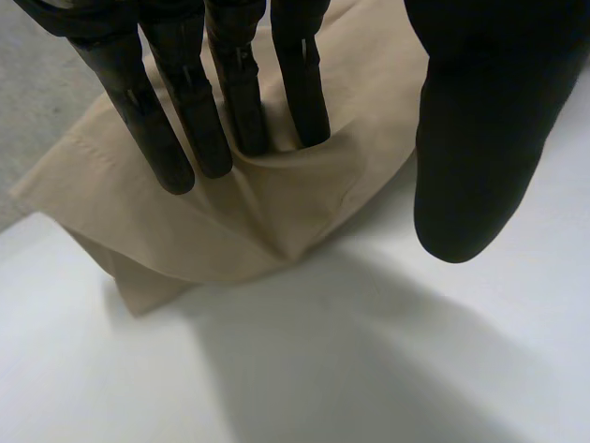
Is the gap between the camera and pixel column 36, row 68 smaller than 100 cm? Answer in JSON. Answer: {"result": true}
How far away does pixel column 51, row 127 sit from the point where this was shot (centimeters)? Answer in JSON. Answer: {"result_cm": 51.9}
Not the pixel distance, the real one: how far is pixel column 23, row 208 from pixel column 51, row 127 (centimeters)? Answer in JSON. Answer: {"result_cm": 12.4}
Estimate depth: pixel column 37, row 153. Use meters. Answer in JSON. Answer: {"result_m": 0.520}
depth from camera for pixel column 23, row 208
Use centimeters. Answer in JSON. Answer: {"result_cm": 53.0}
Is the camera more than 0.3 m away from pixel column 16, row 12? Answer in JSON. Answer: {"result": true}
